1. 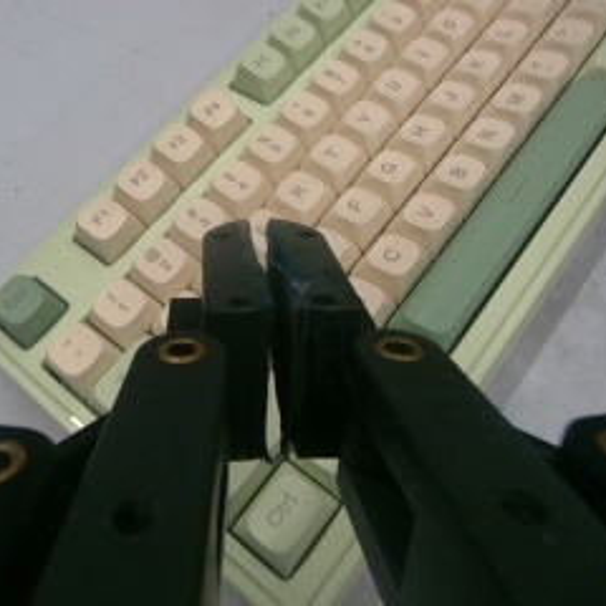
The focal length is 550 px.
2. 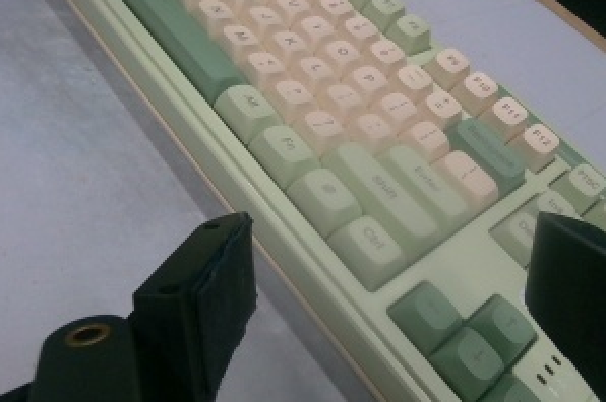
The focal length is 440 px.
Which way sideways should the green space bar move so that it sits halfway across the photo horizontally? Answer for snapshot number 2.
right

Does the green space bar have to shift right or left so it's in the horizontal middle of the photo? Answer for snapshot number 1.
left

